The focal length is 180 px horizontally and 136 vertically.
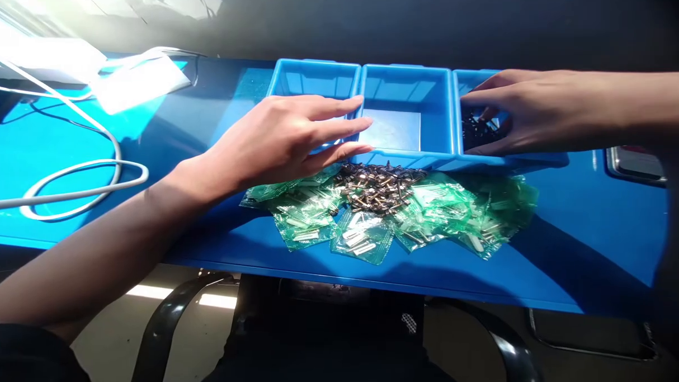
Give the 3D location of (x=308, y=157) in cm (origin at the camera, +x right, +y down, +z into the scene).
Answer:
(-2.6, -3.7, 14.5)

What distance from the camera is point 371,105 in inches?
10.12

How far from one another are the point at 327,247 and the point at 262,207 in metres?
0.092

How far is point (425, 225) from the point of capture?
0.199 m

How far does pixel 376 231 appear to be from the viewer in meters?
0.194

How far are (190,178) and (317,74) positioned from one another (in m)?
0.217

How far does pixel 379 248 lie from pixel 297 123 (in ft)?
0.565

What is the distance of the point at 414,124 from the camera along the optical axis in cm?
25.1

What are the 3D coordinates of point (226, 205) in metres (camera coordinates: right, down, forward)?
(-0.127, 0.021, 0.184)

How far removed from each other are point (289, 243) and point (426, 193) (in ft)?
0.532

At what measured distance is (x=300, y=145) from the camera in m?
0.118

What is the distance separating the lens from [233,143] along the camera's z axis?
0.124m

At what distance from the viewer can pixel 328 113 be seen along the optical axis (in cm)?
14.3

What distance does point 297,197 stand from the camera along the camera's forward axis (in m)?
0.189

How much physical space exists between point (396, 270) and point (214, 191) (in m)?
0.199

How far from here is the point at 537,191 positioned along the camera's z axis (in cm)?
22.5

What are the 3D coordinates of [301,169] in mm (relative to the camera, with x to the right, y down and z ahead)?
(-33, -24, 147)
